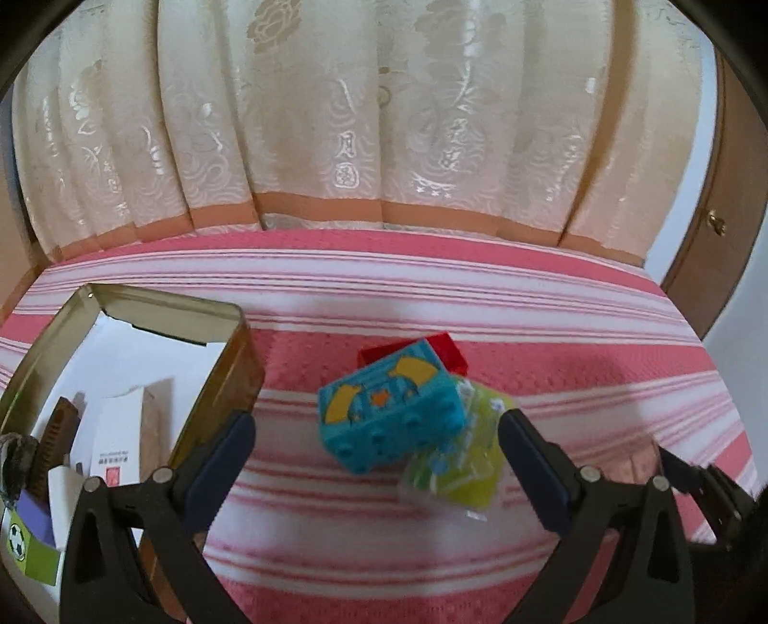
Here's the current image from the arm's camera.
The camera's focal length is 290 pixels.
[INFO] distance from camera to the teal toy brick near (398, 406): 12 centimetres
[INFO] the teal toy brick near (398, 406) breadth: 6 centimetres
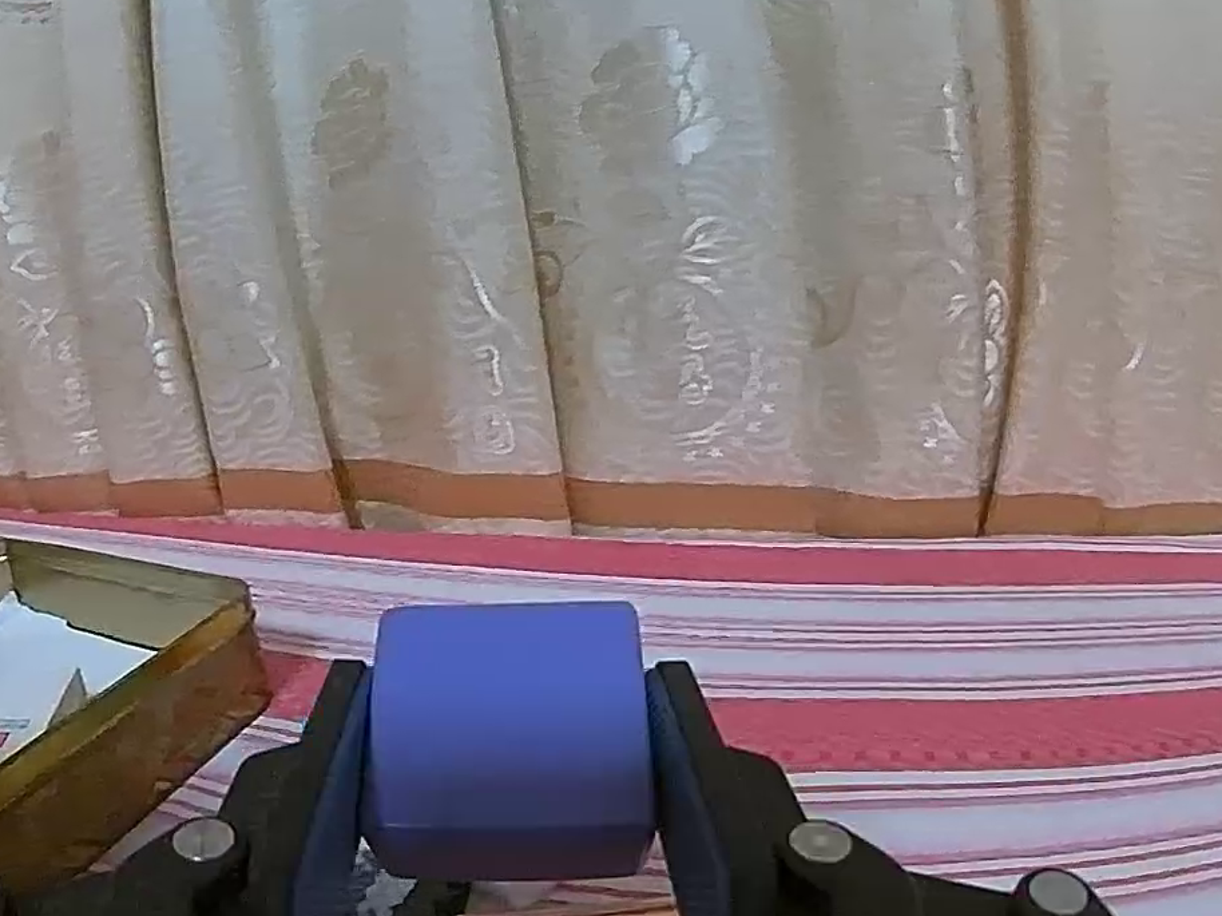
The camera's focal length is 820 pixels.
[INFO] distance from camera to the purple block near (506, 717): 11 centimetres
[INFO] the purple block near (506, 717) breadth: 4 centimetres
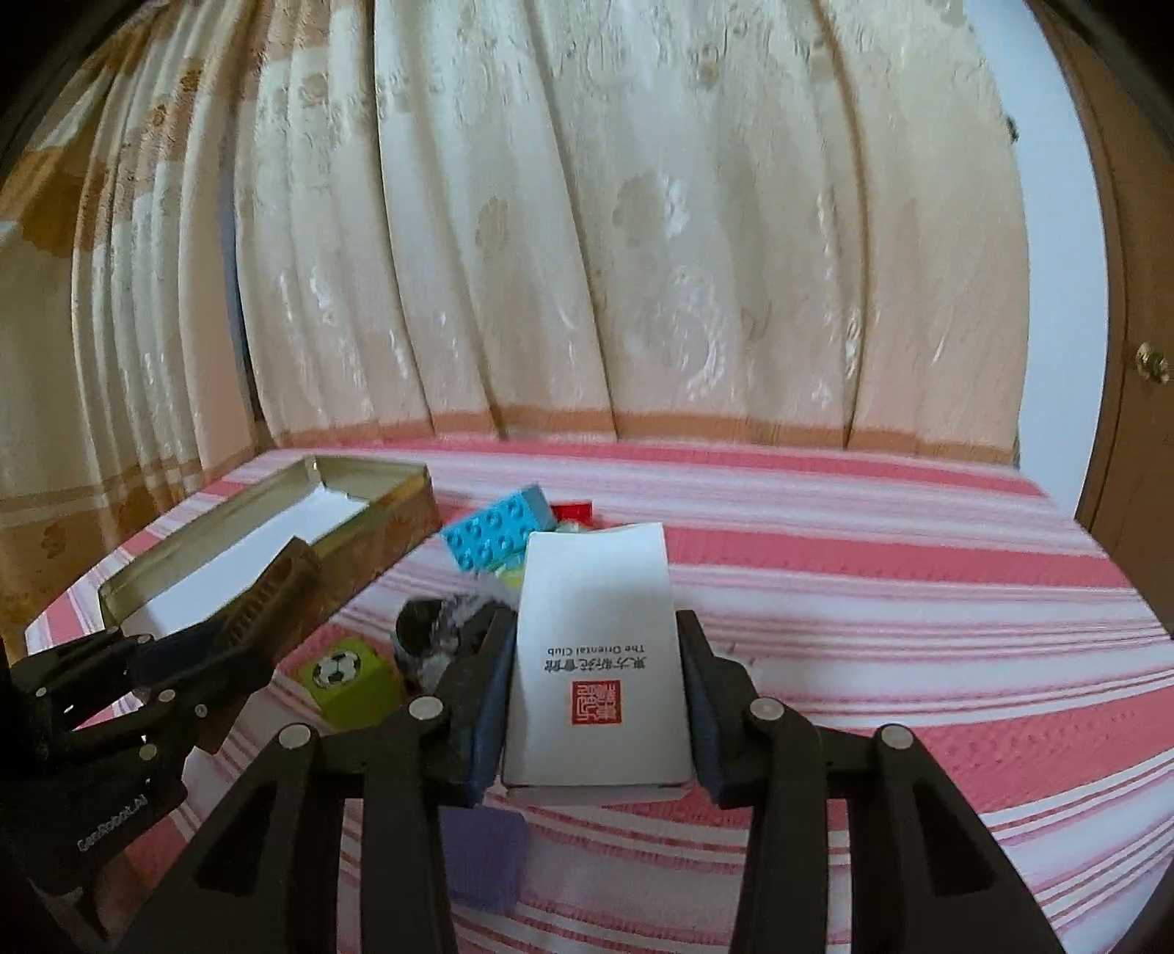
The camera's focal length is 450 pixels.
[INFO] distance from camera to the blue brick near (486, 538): 27 centimetres
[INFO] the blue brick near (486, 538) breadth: 3 centimetres
